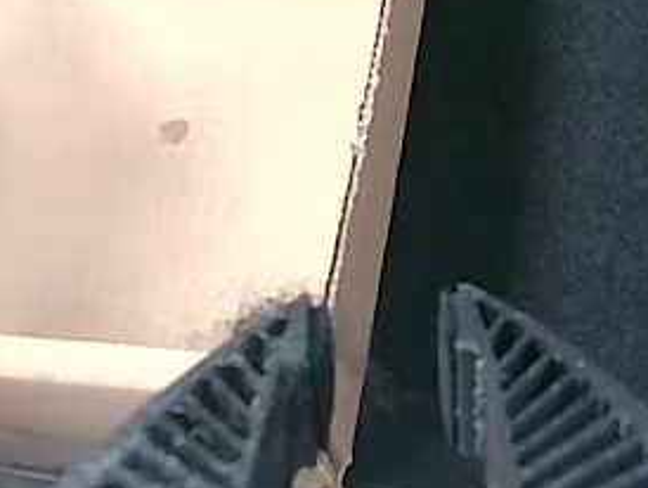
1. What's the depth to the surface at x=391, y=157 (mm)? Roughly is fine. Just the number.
218
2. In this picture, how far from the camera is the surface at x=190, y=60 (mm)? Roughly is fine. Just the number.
252
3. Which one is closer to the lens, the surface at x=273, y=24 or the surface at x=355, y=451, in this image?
surface at x=355, y=451
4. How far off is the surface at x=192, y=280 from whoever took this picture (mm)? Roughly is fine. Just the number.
225
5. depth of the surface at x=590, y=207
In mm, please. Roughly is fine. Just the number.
219
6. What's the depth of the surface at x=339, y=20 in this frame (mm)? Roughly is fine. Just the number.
250
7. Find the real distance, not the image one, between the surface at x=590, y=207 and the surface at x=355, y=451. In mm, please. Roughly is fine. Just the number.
69
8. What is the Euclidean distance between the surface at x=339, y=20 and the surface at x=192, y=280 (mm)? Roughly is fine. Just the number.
71
